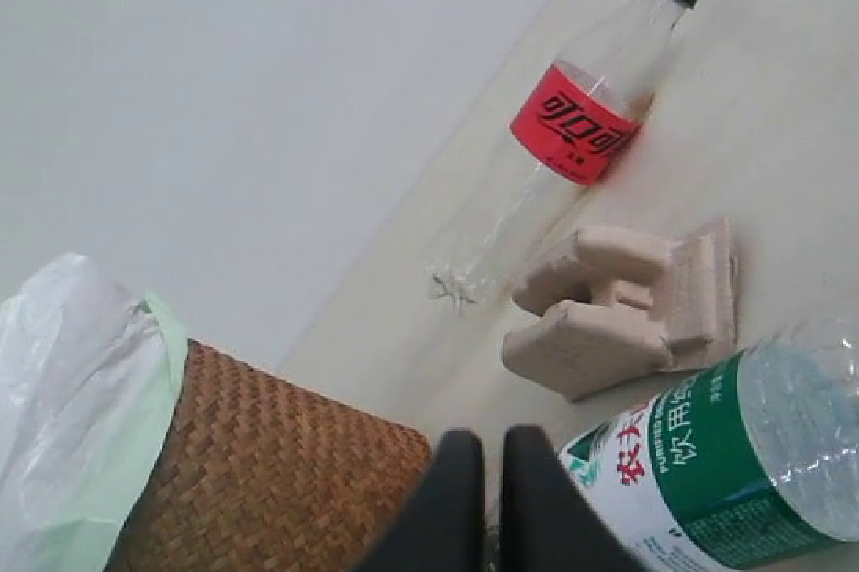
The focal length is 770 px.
1. After a 35 cm push forward along its pointing axis, is the end effector still shy of the wastebasket near <245, 516>? Yes or no?
No
2. State the distance between the gripper fingertips and the green-label bottle near <746, 469>. Reply in plain English.
The separation between the fingertips and the green-label bottle near <746, 469> measures 13.0 cm.
3. Which way should I jog the tool to line it up with the wastebasket near <245, 516>, left or right? Reply in plain English.
To bring the tool in line with the wastebasket near <245, 516>, nudge it left.
4. Break down the path from the hand to the red-label bottle near <577, 121> into its three gripper-frame parts. Reply in plain English.
The displacement from the fingertips to the red-label bottle near <577, 121> in the end-effector frame is 5.1 cm to the right, 0.3 cm up and 33.0 cm forward.
